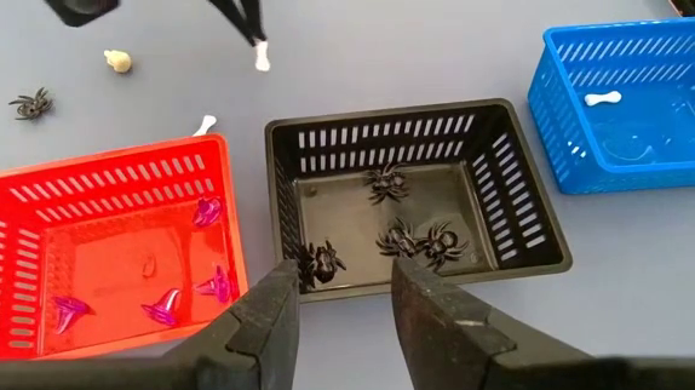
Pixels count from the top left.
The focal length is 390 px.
If the black spider seen at x=320, y=259 and the white bone seen at x=604, y=99 got mixed up and traded places, where would the white bone seen at x=604, y=99 sit relative to the black spider seen at x=320, y=259 afterward, left or right? Format: JSON
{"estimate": "left"}

Which side of the photo, top or bottom, should a crop start from so that the black spider seen at x=320, y=259 disappears before the white bone seen at x=604, y=99? Format: JSON
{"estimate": "bottom"}

If paint floods the photo upward from the bottom, does the white bone seen at x=604, y=99 stay clear of it longer than the black spider seen at x=320, y=259? Format: JSON
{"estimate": "yes"}

Measuring horizontal pixel position from the image's left edge, is the white bone seen at x=604, y=99 nearer to that edge than the black spider seen at x=320, y=259? Format: JSON
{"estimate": "no"}

